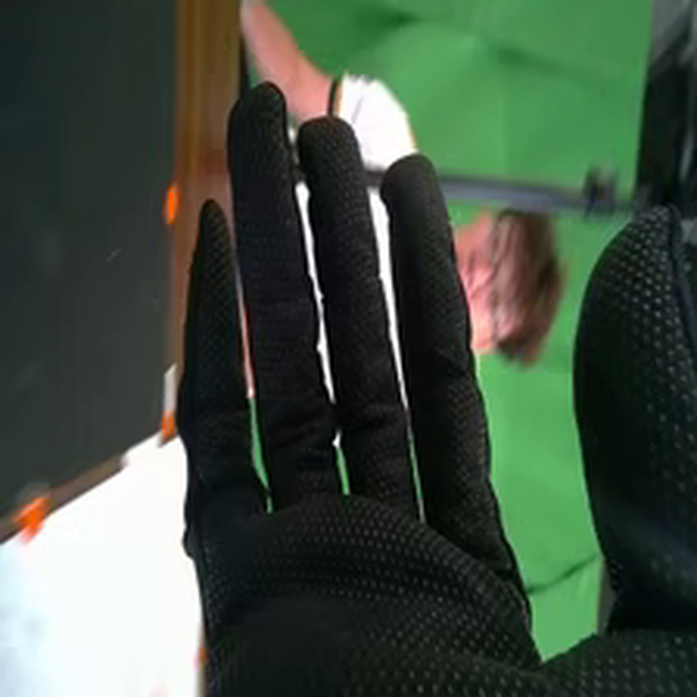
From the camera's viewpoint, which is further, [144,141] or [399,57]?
[399,57]

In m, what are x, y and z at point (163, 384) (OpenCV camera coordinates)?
(-0.171, 0.020, 0.317)

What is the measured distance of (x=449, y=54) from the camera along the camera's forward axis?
4.077ft

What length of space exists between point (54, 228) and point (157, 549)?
0.178 meters

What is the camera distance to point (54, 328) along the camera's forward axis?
0.209 meters

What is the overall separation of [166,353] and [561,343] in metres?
1.242

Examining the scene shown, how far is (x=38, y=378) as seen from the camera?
20.1 cm

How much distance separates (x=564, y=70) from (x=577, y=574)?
3.288 feet

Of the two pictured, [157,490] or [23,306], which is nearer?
[23,306]

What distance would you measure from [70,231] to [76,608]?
139 millimetres

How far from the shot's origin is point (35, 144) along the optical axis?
0.193m

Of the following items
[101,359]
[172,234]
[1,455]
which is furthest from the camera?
[172,234]

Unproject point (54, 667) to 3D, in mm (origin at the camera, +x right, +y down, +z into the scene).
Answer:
(-186, 113, 219)

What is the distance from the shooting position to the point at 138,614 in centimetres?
29.0

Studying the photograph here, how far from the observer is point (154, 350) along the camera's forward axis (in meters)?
0.303

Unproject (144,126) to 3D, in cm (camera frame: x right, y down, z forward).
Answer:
(-16.8, -10.0, 28.2)

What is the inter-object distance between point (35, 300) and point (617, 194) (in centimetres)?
67.3

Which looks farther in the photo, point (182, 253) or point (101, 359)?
point (182, 253)

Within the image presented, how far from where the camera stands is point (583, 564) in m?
1.239

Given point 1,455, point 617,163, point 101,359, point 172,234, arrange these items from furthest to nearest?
point 617,163 > point 172,234 > point 101,359 > point 1,455

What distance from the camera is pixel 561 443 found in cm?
121.9

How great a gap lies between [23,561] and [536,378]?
4.361 ft

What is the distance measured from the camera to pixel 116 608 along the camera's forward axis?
267mm
